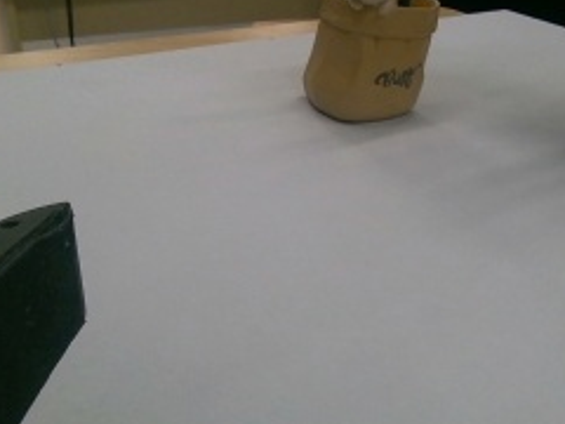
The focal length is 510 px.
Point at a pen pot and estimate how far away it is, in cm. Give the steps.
Pixel: (366, 71)
Edges: (316, 41), (422, 66)
Size in pixels = √((422 - 316)² + (66 - 41)²) = 109 px
True size ≈ 7.3 cm
Distance = focal length × true size / size in pixels = 510 × 7.3 / 109 = 34.2 cm
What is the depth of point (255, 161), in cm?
29.7
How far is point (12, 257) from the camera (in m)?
0.07
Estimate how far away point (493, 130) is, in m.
0.36
